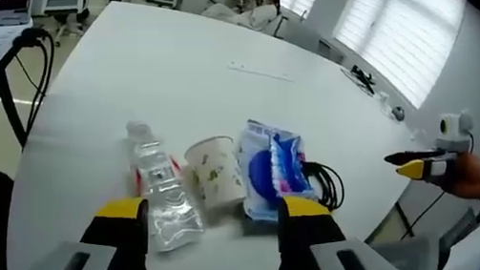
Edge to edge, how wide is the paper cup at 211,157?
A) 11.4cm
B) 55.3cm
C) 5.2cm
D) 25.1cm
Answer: C
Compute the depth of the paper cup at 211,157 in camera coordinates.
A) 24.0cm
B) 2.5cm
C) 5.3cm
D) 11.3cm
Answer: A
